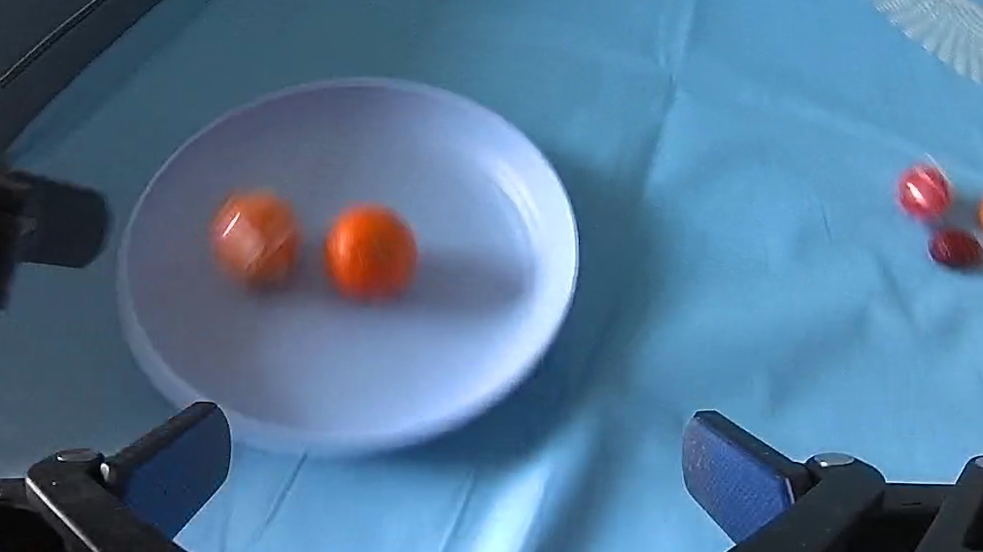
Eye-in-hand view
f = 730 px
In the wrist camera's frame, what's the left/right, up/down and forward/back translation from the plate at (523, 303) to the blue cloth at (707, 118)?
(A) right 11 centimetres / down 9 centimetres / forward 9 centimetres (B) left 11 centimetres / down 9 centimetres / forward 9 centimetres (C) right 11 centimetres / up 9 centimetres / forward 9 centimetres (D) left 11 centimetres / up 9 centimetres / forward 9 centimetres
=> (C)
Would the plate at (523, 303) be narrow enough to fit between fingers spread 30 centimetres apart?
(A) No (B) Yes
=> (B)
